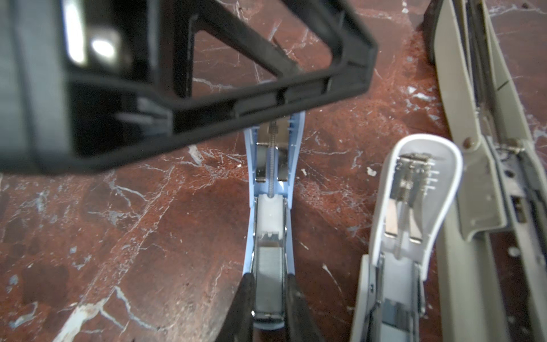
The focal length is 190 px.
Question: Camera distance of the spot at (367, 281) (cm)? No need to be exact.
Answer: 9 centimetres.

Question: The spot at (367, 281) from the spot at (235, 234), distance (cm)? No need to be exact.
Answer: 7 centimetres.

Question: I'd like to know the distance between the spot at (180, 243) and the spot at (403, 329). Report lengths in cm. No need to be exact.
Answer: 12 centimetres.

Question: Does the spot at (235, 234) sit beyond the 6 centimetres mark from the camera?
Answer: Yes.

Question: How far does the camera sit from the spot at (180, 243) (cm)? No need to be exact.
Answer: 12 centimetres.

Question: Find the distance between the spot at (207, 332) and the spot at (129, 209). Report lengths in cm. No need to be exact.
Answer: 9 centimetres.

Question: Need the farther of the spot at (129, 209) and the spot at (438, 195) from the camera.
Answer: The spot at (129, 209).

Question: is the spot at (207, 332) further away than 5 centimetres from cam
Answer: Yes.

